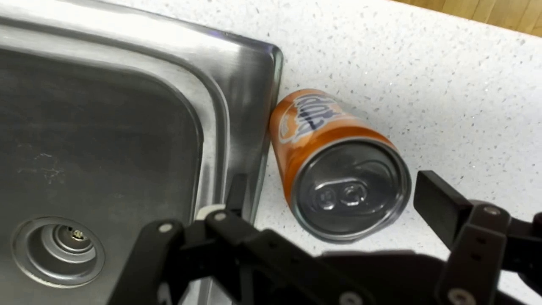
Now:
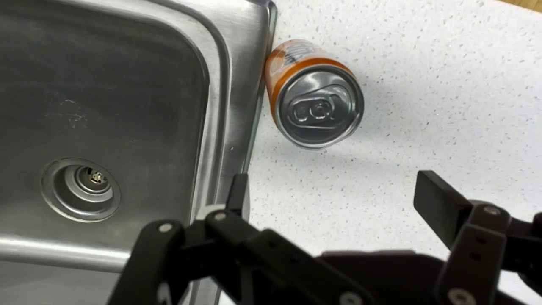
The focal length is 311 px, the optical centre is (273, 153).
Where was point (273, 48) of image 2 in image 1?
[279, 99]
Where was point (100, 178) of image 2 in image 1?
[83, 234]
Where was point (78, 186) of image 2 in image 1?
[57, 245]
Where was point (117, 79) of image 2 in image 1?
[100, 129]
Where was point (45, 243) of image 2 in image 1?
out of view
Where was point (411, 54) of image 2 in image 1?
[442, 100]
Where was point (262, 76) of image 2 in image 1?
[267, 132]
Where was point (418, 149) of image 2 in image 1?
hidden
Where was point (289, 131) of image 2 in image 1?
[310, 221]
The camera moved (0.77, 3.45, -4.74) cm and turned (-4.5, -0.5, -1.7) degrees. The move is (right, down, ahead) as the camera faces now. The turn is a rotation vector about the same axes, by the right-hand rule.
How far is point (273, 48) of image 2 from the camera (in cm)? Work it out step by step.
Match in image 1: (279, 99)
Lens distortion: small
With the camera's turn undone = (279, 99) rotated by (4.5, 0.5, 1.7) degrees = (284, 74)
Disparity in y = 74 − 48 = 26 px
Pixels from centre = 74 − 153 = -79 px
Depth = (focal length × move down − pixels from centre × move ahead) / disparity = (311 × 3.45 − (-79) × (-4.74)) / 26 = (1072.95 − 374.46) / 26 = 698.49 / 26 = 26.9 cm
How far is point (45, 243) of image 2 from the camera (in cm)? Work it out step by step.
Match in image 1: out of view, so can't triangulate
Estimated depth ≈ 49.7 cm
